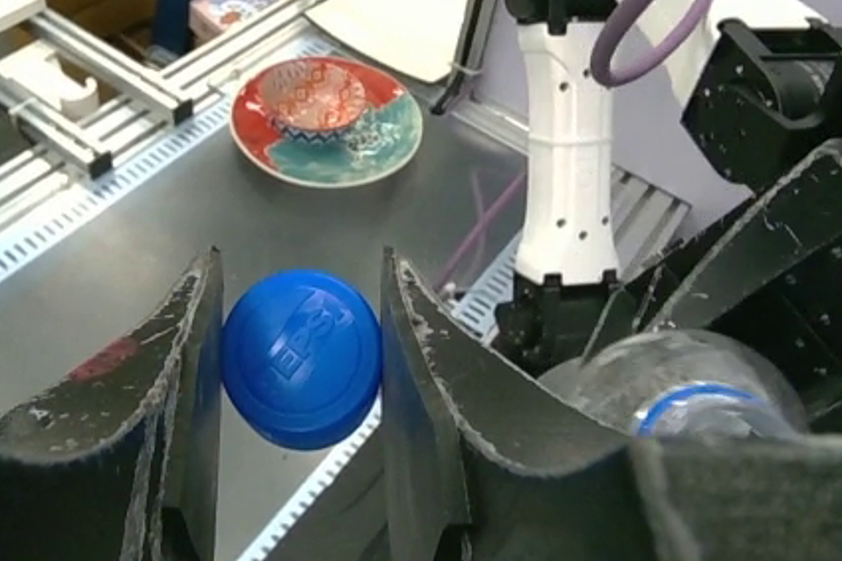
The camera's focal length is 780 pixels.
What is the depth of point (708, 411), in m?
0.177
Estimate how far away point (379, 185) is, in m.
0.853
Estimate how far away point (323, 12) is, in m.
1.055
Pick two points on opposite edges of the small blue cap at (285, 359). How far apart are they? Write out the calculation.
True span ≈ 1.9 cm
Endpoints: (222, 359), (381, 359)
Apparent span = 381 − 222 = 159 px
